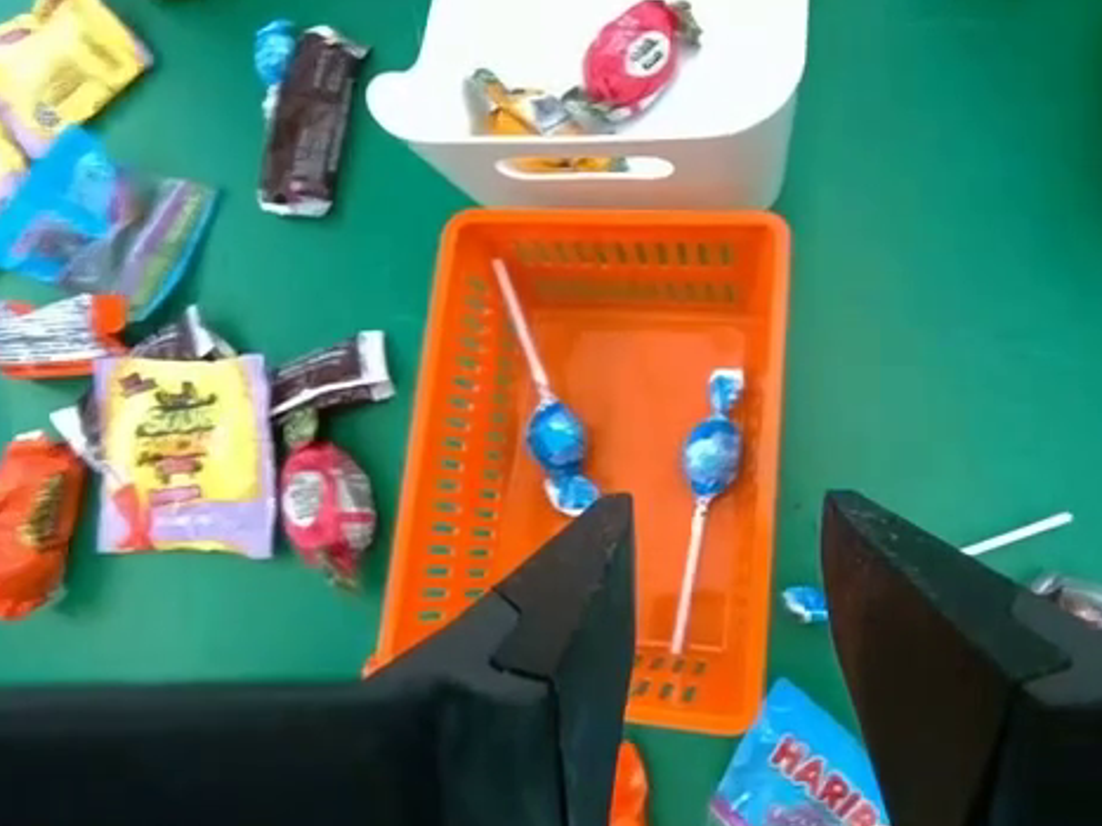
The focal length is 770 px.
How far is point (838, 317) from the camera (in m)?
0.283
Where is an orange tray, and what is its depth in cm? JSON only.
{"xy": [430, 461], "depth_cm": 24.3}
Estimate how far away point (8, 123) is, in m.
0.362
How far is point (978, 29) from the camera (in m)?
0.298
